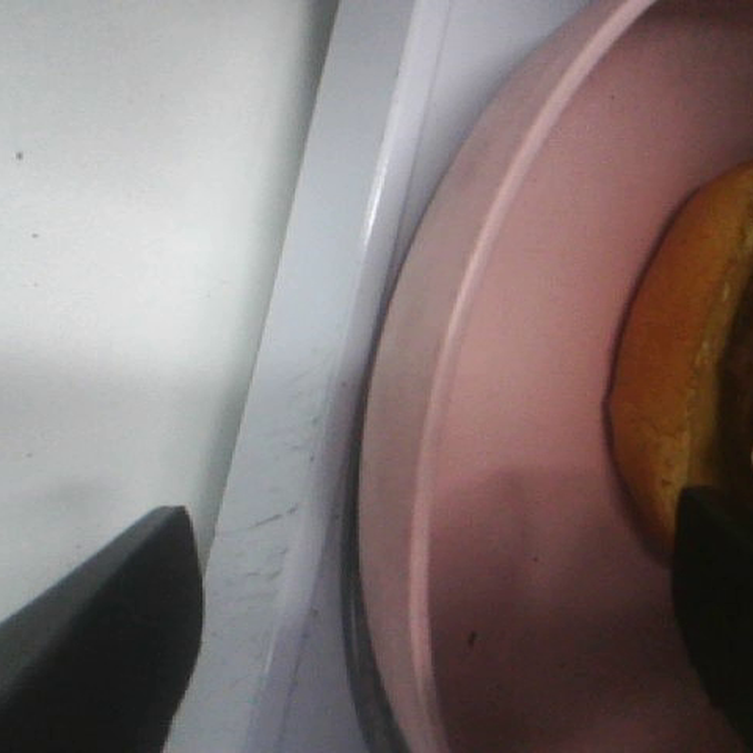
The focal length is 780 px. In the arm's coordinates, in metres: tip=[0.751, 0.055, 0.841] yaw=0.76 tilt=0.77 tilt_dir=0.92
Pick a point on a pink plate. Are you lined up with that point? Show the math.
Pink plate: pixel (523, 623)
Where the gripper would land, going straight down: (315, 495)
Offset right in the picture ≈ 0.046 m
Offset up in the picture ≈ -0.041 m
Picture right, in the arm's axes = (cos(yaw), sin(yaw)) = (cos(0.76), sin(0.76)) = (0.725, 0.689)
Picture up, in the arm's axes = (-sin(yaw), cos(yaw)) = (-0.689, 0.725)
Move = offset right * picture right + offset up * picture up = 0.046 * (0.725, 0.689) + (-0.041) * (-0.689, 0.725) = (0.062, 0.002) m
New position = tip + move = (0.751, 0.055) + (0.062, 0.002) = (0.813, 0.057) m
Length of the move = sqrt(0.062^2 + 0.002^2) = 0.062 m
Lined up (within 0.02 m)? 0.062 >= 0.02, so no
